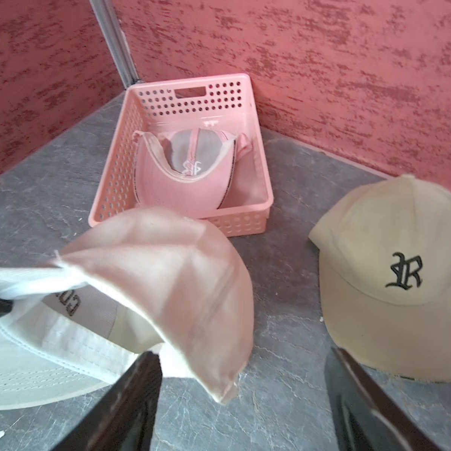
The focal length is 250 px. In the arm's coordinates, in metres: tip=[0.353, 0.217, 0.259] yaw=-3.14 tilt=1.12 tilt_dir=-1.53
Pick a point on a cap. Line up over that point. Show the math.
Cap: at (391, 237)
Spot straight below the gripper: (254, 408)
Gap right in the image ≈ 0.169 m
Gap up in the image ≈ 0.155 m
Image right, in the arm's axes = (cos(yaw), sin(yaw)) = (cos(-3.14), sin(-3.14)) = (-1.000, -0.002)
Image up, in the arm's axes = (-sin(yaw), cos(yaw)) = (0.002, -1.000)
Move = gap right * image right + gap up * image up = 0.169 * (-1.000, -0.002) + 0.155 * (0.002, -1.000) = (-0.169, -0.155) m
New position = tip + move = (0.353, 0.217) + (-0.169, -0.155) = (0.184, 0.062) m
Length of the move = sqrt((-0.169)^2 + (-0.155)^2) = 0.229 m
Lined up already (within 0.02 m)? 0.229 >= 0.02, so no
